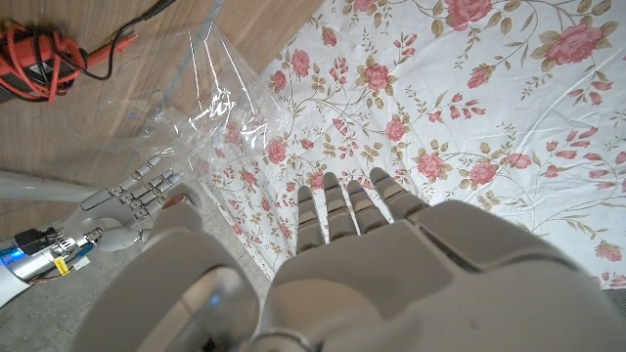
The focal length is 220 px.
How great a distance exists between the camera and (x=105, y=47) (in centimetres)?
29.3

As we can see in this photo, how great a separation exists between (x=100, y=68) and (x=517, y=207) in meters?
0.824

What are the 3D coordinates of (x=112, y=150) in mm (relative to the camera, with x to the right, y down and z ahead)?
(-482, -71, 538)

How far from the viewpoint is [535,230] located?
19.35 inches

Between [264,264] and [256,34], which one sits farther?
[264,264]

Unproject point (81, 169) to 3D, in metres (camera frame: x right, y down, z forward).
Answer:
(-0.553, -0.026, 0.532)

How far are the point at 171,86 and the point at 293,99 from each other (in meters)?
0.318

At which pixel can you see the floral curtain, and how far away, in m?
(469,109), 0.465 m

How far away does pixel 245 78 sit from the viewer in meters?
0.523

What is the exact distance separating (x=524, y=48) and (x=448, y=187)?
0.281 metres

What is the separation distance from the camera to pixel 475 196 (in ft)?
1.711

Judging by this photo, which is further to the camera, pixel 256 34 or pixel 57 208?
pixel 57 208

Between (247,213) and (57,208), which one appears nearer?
(57,208)

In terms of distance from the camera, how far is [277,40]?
0.545 m

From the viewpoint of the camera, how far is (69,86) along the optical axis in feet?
0.861

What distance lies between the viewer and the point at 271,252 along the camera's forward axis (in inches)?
39.18

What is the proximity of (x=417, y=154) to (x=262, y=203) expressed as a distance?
23.71 inches

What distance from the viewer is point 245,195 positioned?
92.0cm
